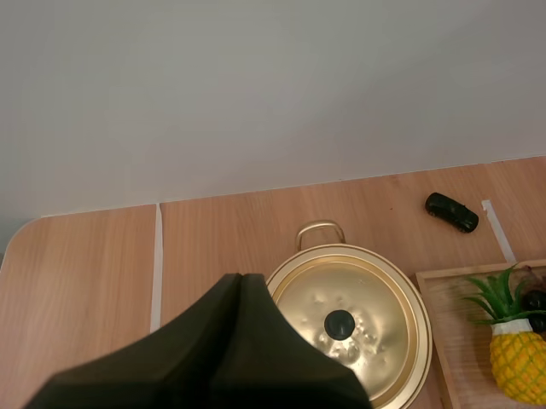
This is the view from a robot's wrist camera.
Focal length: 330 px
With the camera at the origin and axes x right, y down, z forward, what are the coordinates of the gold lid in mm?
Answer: (67, 96, 335)
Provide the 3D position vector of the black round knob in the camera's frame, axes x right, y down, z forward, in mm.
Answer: (58, 113, 318)
